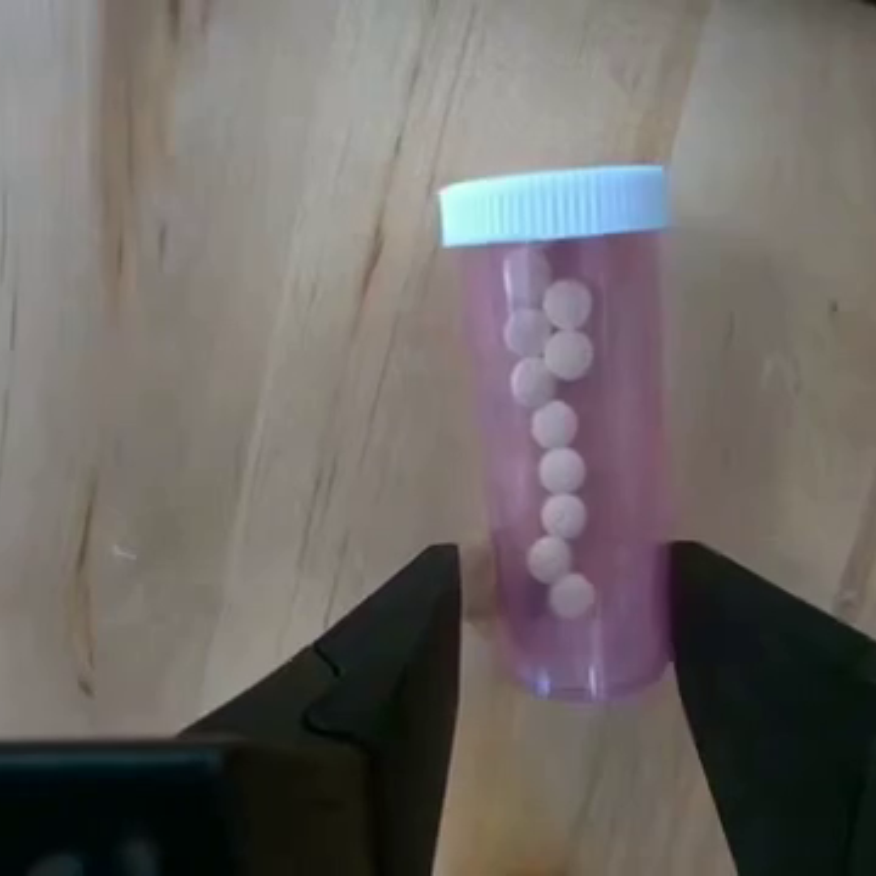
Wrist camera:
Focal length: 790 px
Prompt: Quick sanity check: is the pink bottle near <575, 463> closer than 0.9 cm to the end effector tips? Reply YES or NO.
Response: NO

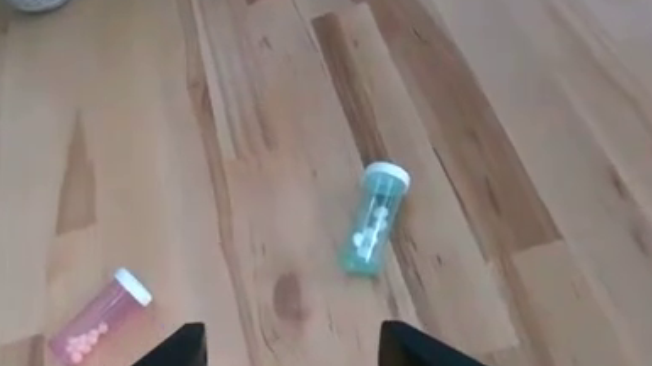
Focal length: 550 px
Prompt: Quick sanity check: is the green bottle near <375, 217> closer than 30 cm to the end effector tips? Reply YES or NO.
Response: YES

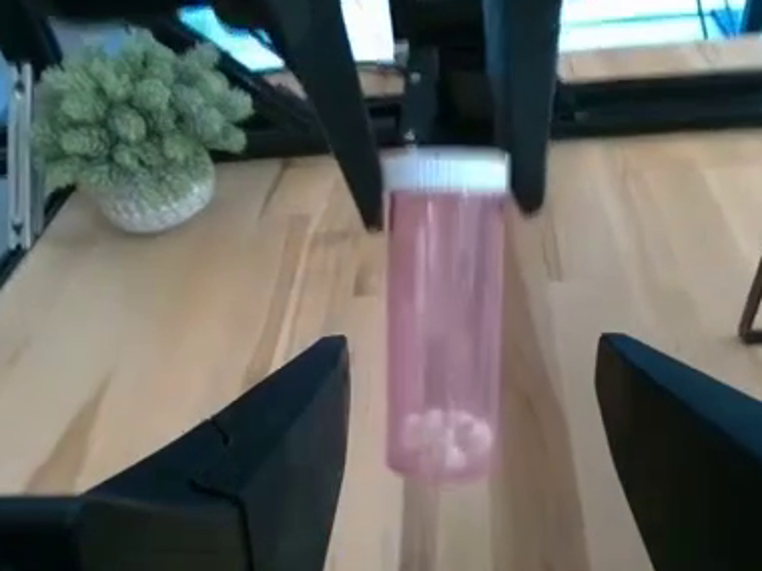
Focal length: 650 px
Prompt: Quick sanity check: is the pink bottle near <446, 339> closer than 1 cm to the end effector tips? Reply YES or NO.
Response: NO

